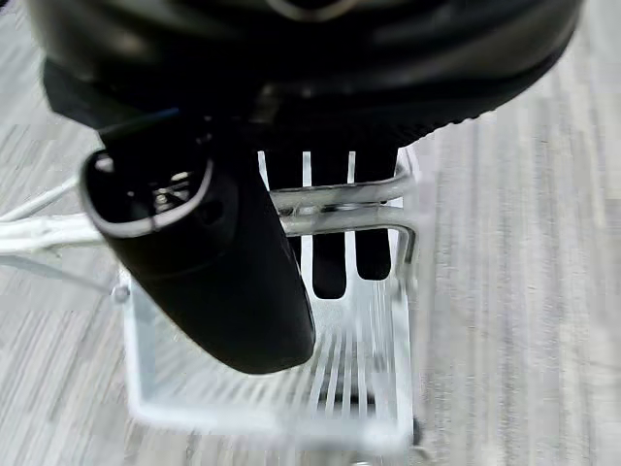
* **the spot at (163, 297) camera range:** 6.1 cm
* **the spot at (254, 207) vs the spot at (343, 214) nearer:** the spot at (254, 207)
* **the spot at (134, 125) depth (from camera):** 5.0 cm
